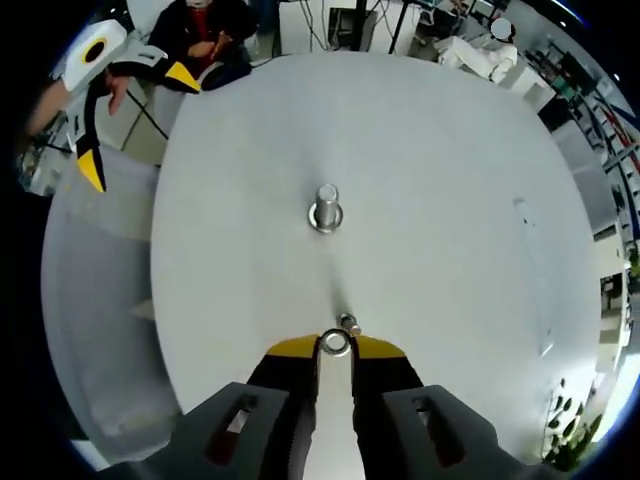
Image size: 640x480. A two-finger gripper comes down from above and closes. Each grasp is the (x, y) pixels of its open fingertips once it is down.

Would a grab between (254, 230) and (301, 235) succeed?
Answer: No

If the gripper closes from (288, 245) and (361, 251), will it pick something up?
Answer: No

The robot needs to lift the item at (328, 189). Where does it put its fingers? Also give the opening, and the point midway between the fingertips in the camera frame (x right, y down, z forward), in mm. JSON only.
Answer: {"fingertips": [[292, 215], [358, 202]], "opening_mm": 64, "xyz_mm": [-1, -34, 195]}

